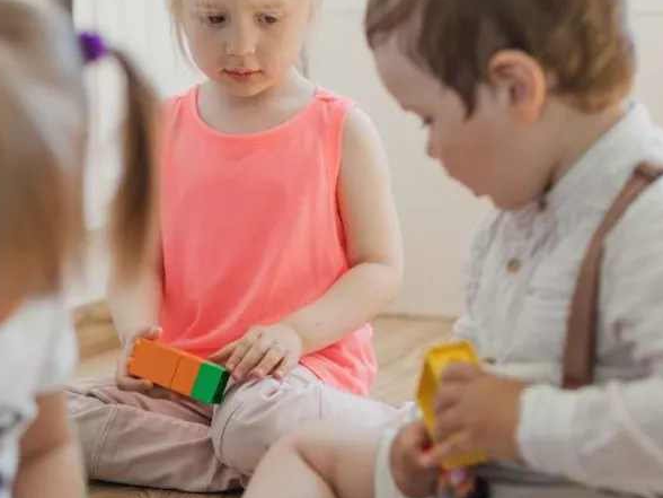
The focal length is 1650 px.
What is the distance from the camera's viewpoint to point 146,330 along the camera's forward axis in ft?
5.02

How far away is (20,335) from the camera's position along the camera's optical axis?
2.97 feet

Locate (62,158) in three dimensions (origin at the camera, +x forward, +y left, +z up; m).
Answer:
(0.78, 0.13, 0.04)

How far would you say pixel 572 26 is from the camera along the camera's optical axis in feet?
3.38

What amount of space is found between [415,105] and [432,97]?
16 millimetres

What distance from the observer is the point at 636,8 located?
2143mm

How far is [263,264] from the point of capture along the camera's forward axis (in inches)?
61.5

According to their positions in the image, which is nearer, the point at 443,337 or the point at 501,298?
the point at 501,298

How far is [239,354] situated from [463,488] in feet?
1.30

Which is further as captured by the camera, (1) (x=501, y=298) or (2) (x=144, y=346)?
(2) (x=144, y=346)

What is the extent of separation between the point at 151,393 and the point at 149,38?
2.03ft

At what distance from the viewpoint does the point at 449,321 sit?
2.25 metres

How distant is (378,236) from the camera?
1.57 metres

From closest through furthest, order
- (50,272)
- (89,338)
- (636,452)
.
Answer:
(50,272) < (636,452) < (89,338)

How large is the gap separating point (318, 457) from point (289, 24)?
1.49 feet

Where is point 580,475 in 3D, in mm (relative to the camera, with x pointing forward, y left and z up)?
(1027, -152, -139)

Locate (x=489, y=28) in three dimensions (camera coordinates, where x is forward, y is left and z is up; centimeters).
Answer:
(103, -10, 14)

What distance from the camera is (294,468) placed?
1.24 metres

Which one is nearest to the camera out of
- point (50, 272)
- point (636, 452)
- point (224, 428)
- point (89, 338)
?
point (50, 272)

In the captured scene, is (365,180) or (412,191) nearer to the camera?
(365,180)

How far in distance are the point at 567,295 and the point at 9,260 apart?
426 millimetres

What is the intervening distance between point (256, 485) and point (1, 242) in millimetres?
521

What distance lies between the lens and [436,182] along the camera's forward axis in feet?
7.36
